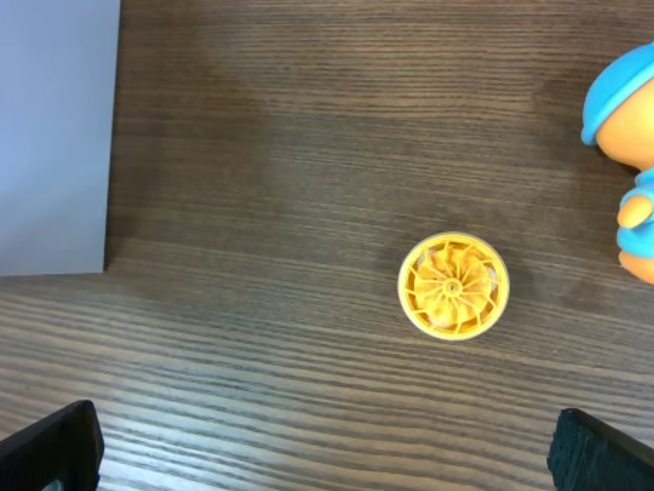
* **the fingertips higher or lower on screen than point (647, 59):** lower
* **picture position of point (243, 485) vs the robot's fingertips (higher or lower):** lower
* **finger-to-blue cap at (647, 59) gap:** 194 millimetres
